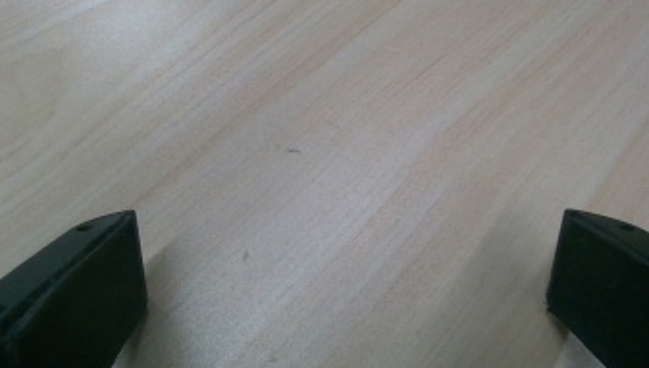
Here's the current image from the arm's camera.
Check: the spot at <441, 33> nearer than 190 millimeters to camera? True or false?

true

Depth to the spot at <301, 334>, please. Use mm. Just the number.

95

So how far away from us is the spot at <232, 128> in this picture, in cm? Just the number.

12.0

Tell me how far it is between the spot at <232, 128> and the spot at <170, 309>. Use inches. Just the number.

2.1

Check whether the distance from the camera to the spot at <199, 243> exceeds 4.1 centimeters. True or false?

true

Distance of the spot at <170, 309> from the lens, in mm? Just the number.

95

